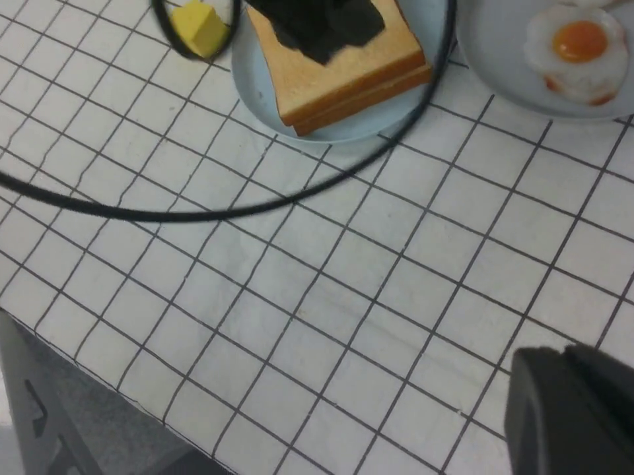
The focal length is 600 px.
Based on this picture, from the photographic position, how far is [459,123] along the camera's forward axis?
1.532 ft

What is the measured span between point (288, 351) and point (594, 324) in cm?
21.1

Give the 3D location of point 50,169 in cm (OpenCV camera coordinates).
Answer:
(-24.4, -6.3, 55.3)

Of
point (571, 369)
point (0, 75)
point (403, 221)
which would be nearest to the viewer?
point (571, 369)

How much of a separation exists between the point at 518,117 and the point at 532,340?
0.557 ft

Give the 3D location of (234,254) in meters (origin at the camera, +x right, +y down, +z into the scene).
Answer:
(-0.066, 0.014, 0.477)

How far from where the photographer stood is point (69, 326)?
19.46 inches

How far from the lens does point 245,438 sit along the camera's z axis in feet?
1.407

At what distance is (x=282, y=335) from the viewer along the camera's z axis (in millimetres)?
446

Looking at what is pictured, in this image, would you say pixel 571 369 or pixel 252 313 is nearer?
pixel 571 369

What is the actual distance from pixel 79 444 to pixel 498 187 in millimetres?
471

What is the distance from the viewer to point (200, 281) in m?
0.477

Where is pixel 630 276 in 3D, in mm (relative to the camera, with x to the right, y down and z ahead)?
(209, 26, 401)

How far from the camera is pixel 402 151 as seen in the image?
47.0 cm

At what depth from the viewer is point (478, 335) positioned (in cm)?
41.2

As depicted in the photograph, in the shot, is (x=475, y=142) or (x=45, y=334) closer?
(x=475, y=142)

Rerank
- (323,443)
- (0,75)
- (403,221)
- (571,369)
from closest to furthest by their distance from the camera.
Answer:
(571,369) < (323,443) < (403,221) < (0,75)

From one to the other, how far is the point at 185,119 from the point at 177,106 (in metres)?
0.017

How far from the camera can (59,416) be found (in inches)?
22.30

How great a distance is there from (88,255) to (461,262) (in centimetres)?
31.0

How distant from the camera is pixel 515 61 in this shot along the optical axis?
0.469 metres

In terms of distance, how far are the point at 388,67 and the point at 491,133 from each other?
9.3cm

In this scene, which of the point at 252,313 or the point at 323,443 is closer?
the point at 323,443
